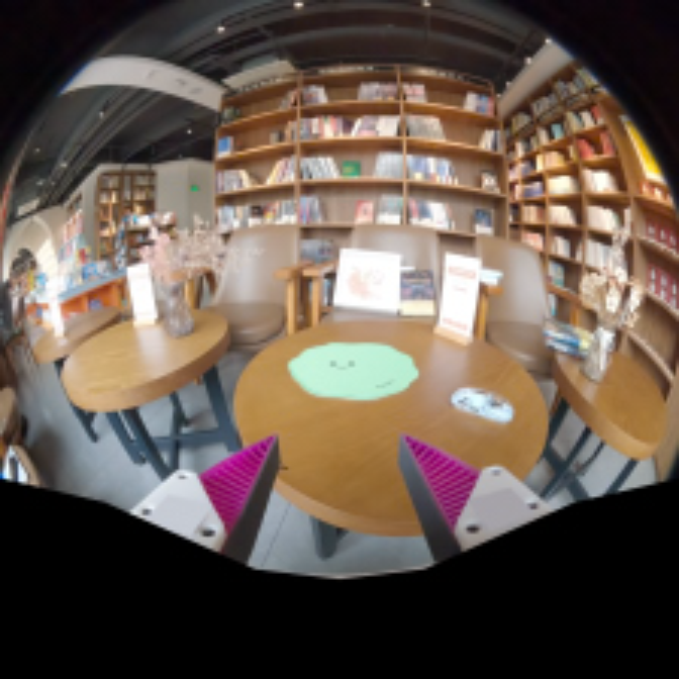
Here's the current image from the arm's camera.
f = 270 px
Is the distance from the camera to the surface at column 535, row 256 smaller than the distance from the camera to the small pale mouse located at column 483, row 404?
No.
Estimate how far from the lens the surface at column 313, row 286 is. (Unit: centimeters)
Approximately 110.8 centimeters.
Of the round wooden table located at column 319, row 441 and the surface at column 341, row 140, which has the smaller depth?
The round wooden table located at column 319, row 441.
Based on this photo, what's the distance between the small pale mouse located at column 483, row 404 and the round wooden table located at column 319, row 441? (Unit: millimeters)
Approximately 268 millimeters.
